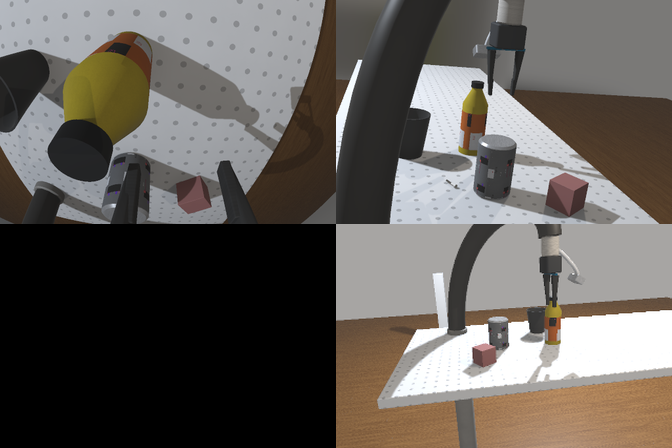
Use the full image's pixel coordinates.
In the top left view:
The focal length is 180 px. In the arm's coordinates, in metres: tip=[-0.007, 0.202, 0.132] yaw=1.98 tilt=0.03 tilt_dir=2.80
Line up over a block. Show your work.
Block: pixel (193, 195)
Spot straight below the gripper: (167, 75)
Error right in the image ≈ 0.049 m
Error up in the image ≈ -0.227 m
Image right, in the arm's axes = (cos(yaw), sin(yaw)) = (cos(1.98), sin(1.98)) = (-0.398, 0.917)
Image up, in the arm's axes = (-sin(yaw), cos(yaw)) = (-0.917, -0.398)
Move = error right × image right + error up × image up = 0.049 × (-0.398, 0.917) + (-0.227) × (-0.917, -0.398) = (0.189, 0.135) m
New position = tip + move = (-0.007, 0.202) + (0.189, 0.135) = (0.182, 0.337) m
Length of the move = √(0.189² + 0.135²) = 0.232 m
Lined up before moving (within 0.02 m)? 0.232 ≥ 0.02, so no
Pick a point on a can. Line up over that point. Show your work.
Can: pixel (117, 181)
Spot straight below the gripper: (167, 75)
Error right in the image ≈ -0.079 m
Error up in the image ≈ -0.140 m
Image right, in the arm's axes = (cos(yaw), sin(yaw)) = (cos(1.98), sin(1.98)) = (-0.398, 0.917)
Image up, in the arm's axes = (-sin(yaw), cos(yaw)) = (-0.917, -0.398)
Move = error right × image right + error up × image up = -0.079 × (-0.398, 0.917) + (-0.140) × (-0.917, -0.398) = (0.160, -0.017) m
New position = tip + move = (-0.007, 0.202) + (0.160, -0.017) = (0.153, 0.185) m
Length of the move = √(0.160² + (-0.017)²) = 0.161 m
Lined up before moving (within 0.02 m)? 0.161 ≥ 0.02, so no
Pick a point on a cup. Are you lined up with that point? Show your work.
Cup: pixel (19, 82)
Spot straight below the gripper: (167, 75)
Error right in the image ≈ -0.162 m
Error up in the image ≈ 0.035 m (measured parallel to the ground, though from here the point appears below the landing spot)
Image right, in the arm's axes = (cos(yaw), sin(yaw)) = (cos(1.98), sin(1.98)) = (-0.398, 0.917)
Image up, in the arm's axes = (-sin(yaw), cos(yaw)) = (-0.917, -0.398)
Move = error right × image right + error up × image up = -0.162 × (-0.398, 0.917) + 0.035 × (-0.917, -0.398) = (0.032, -0.162) m
New position = tip + move = (-0.007, 0.202) + (0.032, -0.162) = (0.025, 0.040) m
Length of the move = √(0.032² + (-0.162)²) = 0.165 m
Lined up (within 0.02 m)? 0.165 ≥ 0.02, so no
